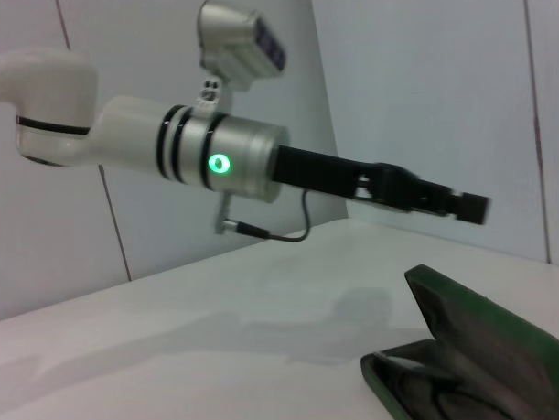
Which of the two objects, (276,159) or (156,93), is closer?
(276,159)

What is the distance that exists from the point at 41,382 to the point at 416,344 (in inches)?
13.61

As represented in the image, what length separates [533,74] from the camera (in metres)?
0.519

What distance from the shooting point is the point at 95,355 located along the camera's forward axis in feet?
1.852

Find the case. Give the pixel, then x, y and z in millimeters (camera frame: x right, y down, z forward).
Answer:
(485, 346), at (124, 82, 335)

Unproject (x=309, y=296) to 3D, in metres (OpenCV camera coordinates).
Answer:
(0.034, 0.098, 0.621)

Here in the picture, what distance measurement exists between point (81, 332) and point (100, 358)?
0.085m

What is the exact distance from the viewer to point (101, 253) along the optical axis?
2.514ft

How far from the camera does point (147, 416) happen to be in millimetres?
438

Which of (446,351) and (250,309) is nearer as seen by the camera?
(446,351)

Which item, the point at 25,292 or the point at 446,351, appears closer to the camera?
the point at 446,351

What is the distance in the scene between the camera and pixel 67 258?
29.38 inches

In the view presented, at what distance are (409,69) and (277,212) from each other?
320 millimetres

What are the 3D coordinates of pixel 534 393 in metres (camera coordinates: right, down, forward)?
(0.140, 0.101, 0.305)

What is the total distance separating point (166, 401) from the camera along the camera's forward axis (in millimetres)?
457

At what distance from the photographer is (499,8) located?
0.534 metres

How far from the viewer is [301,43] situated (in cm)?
85.9

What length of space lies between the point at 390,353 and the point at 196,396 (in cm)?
16.2
